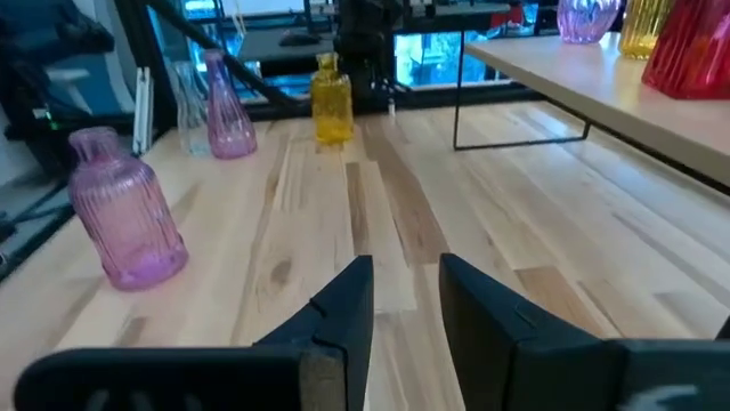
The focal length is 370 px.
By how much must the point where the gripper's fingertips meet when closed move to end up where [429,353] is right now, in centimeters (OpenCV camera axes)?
(2.8, 8.0, 13.9)

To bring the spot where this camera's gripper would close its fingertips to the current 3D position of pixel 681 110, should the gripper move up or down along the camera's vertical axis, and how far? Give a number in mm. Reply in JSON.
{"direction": "up", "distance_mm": 73}

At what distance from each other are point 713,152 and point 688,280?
7.43 inches

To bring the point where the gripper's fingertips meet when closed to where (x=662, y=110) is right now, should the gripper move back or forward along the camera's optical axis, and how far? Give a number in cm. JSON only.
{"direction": "forward", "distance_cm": 9.9}

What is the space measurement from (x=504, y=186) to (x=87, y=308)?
43.1 cm

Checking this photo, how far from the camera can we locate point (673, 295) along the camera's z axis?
0.925 ft

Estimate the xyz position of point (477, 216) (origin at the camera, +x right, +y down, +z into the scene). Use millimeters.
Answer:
(111, 10, 390)

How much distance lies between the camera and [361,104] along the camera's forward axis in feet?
2.299

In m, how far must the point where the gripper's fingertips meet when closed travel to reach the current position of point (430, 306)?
0.188

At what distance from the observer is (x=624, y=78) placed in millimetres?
275

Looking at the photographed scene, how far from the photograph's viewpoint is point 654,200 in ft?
1.311

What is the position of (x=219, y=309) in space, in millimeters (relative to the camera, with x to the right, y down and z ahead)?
(-120, 82, 291)

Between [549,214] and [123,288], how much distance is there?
1.341ft

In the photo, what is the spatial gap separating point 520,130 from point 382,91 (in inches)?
10.52

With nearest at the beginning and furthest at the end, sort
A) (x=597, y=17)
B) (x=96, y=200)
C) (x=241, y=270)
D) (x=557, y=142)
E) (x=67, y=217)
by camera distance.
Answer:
(x=96, y=200)
(x=241, y=270)
(x=597, y=17)
(x=67, y=217)
(x=557, y=142)

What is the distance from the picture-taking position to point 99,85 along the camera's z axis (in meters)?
1.576

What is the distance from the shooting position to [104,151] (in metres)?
0.277

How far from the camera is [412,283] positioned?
307 millimetres

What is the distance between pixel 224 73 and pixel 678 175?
0.615m

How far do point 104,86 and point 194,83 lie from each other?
1.386 meters

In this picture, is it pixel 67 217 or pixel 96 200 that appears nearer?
pixel 96 200

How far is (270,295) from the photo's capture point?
303 millimetres

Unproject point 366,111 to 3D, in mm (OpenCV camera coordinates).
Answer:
(-9, -182, 709)

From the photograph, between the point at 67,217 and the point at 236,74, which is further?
the point at 236,74

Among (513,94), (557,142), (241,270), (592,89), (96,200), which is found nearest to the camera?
(592,89)

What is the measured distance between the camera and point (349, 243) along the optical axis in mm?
358

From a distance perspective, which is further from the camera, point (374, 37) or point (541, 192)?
point (374, 37)
